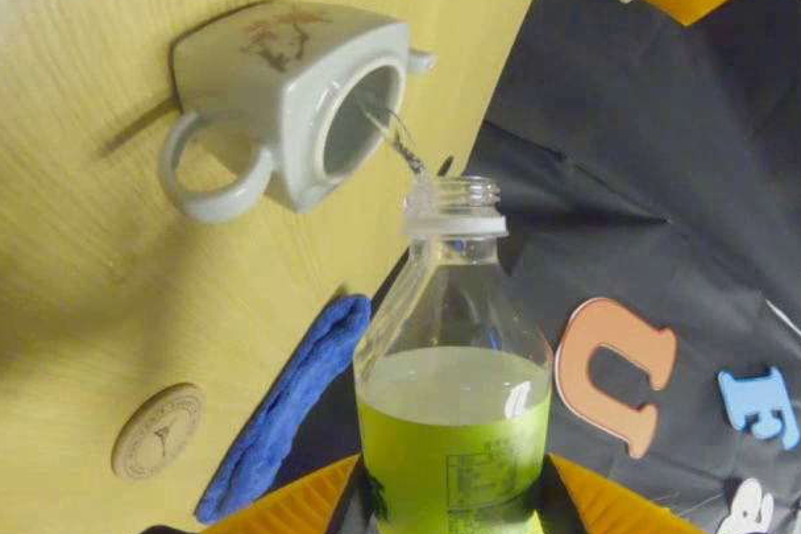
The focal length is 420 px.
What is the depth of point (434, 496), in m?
0.10
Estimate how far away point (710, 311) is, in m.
1.00
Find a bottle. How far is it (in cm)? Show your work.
Pixel: (451, 356)
Endpoints: (357, 400), (548, 400)
Size in pixels = 548 - 357 = 191 px
True size ≈ 5.1 cm
Depth = focal length × true size / size in pixels = 420 × 5.1 / 191 = 11.2 cm
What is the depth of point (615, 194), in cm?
102.8
